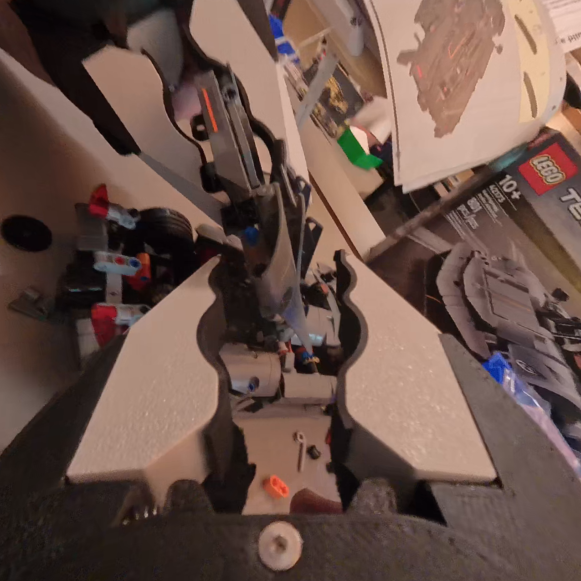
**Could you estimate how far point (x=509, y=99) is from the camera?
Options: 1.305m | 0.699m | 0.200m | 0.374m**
0.374m

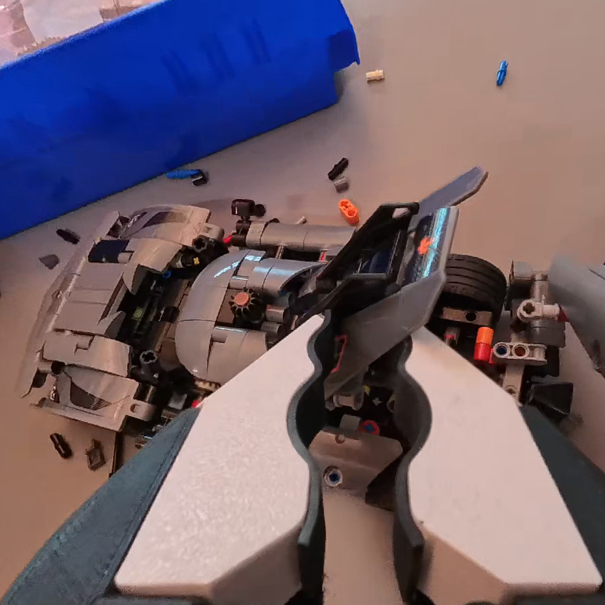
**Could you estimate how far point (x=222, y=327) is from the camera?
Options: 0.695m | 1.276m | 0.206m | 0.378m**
0.206m

